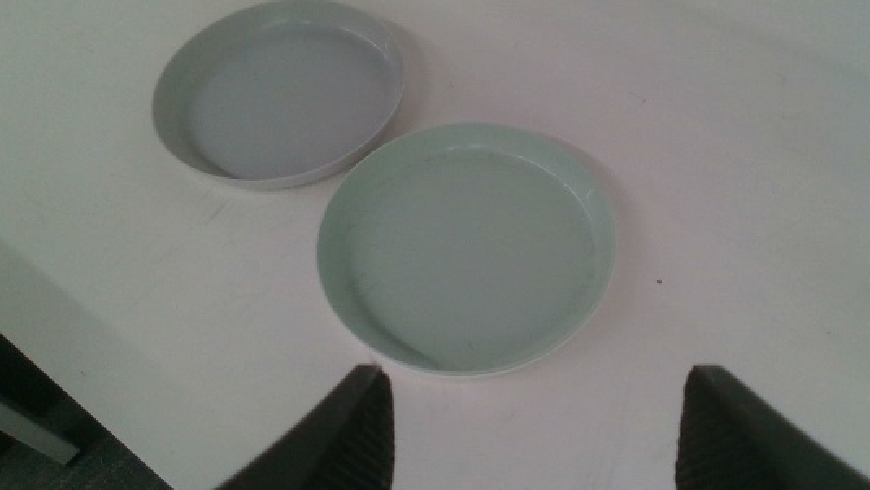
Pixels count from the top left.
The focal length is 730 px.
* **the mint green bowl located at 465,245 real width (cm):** 18.2
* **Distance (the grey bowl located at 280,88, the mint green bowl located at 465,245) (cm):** 20.7
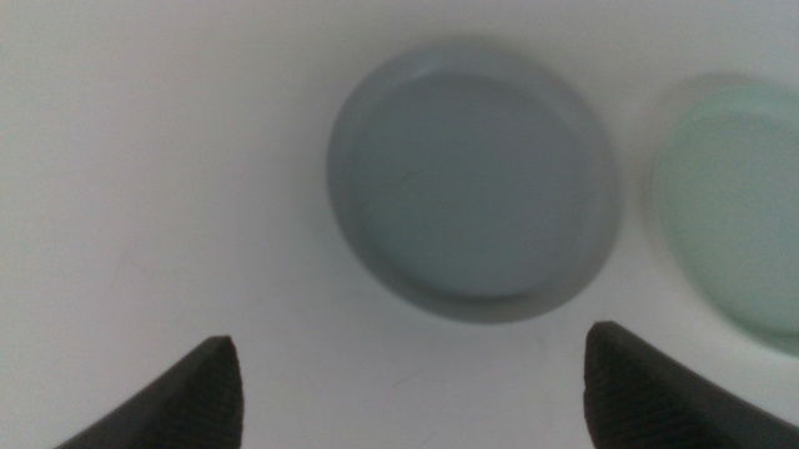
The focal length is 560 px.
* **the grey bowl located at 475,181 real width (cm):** 18.3
